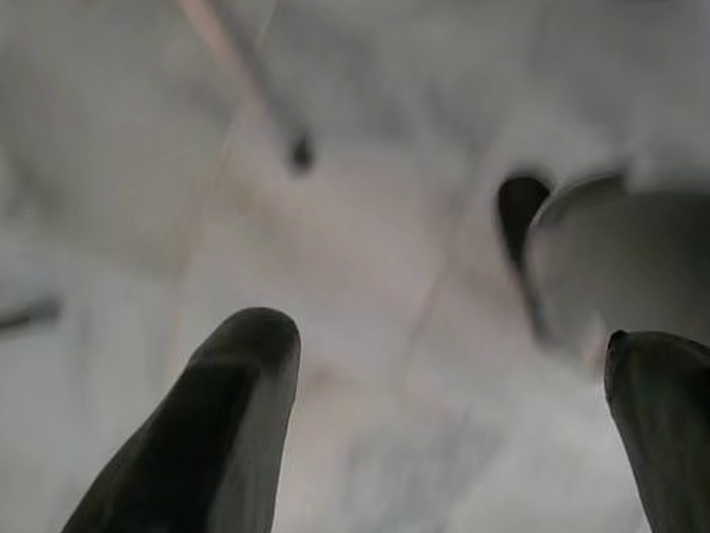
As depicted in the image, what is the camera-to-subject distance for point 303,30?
632 mm

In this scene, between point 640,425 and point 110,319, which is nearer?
point 640,425

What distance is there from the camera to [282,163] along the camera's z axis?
0.653 meters

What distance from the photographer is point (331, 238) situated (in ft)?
2.150

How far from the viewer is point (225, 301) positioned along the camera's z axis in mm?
689

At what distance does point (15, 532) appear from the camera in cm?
86.1

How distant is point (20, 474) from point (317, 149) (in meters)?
0.623

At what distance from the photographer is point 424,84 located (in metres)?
0.618

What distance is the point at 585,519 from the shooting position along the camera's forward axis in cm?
64.2

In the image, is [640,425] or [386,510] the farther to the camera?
[386,510]

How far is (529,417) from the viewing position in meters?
0.638

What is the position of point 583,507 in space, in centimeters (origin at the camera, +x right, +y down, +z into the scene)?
(26.1, 27.6, 64.0)

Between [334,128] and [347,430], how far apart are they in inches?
13.42

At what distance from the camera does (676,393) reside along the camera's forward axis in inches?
2.91

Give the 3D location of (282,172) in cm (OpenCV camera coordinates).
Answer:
(-7.8, -10.3, 65.5)

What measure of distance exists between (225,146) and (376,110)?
0.172 metres

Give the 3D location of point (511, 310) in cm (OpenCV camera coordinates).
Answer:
(17.2, 4.8, 62.8)

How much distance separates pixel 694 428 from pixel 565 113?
58.5 cm

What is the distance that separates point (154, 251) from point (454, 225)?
34.7 centimetres

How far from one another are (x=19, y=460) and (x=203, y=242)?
1.436 feet

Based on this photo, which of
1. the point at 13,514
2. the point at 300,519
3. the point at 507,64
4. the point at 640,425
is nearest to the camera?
the point at 640,425

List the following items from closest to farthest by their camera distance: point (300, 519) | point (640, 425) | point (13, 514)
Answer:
point (640, 425) → point (300, 519) → point (13, 514)
